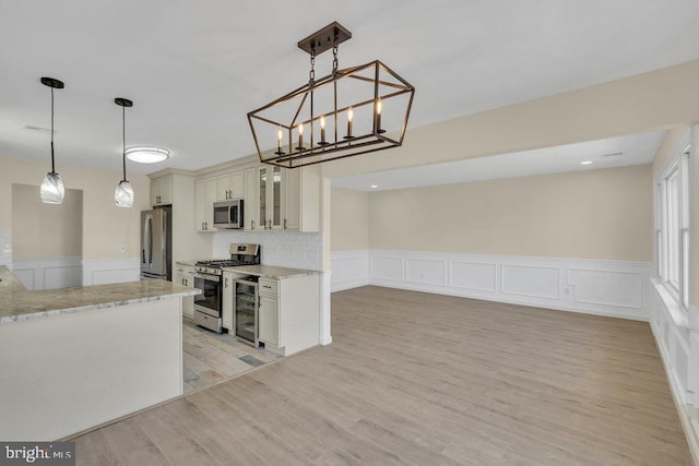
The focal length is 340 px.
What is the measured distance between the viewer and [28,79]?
2.26 m

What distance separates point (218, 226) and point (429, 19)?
14.2 feet

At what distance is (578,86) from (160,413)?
12.8 ft

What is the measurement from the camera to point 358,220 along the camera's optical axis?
8.48 meters

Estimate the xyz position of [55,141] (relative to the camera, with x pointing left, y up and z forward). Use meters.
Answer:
(3.30, 1.03, 3.79)

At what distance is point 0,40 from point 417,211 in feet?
22.8

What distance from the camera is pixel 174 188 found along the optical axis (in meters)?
5.38

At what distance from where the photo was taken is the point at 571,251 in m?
5.81

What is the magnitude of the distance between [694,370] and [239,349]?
155 inches

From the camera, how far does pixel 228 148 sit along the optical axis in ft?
13.8

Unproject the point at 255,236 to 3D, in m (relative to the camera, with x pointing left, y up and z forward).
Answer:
(1.44, -0.05, 5.15)

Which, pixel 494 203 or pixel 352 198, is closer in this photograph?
pixel 494 203

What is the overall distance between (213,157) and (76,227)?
11.2 feet

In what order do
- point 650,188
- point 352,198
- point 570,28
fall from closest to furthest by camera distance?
point 570,28 → point 650,188 → point 352,198

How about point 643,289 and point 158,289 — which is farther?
point 643,289

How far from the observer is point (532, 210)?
6.24 meters

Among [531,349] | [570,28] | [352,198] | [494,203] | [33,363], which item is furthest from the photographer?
[352,198]

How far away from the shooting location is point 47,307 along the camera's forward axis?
2.19m

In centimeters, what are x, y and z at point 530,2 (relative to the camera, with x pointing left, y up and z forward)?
(-82, 104, 153)

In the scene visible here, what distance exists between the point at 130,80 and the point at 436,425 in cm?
324

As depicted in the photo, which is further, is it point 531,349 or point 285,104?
point 531,349

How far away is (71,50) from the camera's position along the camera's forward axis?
193 centimetres

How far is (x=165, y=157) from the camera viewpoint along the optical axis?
3.68 metres
